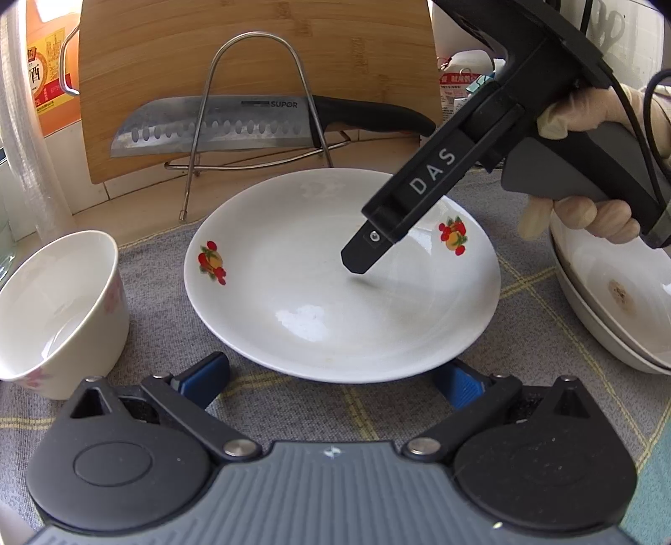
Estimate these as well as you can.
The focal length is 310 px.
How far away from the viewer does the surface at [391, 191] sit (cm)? 13 centimetres.
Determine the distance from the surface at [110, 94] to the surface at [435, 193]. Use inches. 10 inches.
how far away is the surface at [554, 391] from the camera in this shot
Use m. 0.08 metres.
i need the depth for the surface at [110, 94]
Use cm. 18 centimetres.
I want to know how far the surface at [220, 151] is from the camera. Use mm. 258 millimetres.
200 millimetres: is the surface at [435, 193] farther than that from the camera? No.
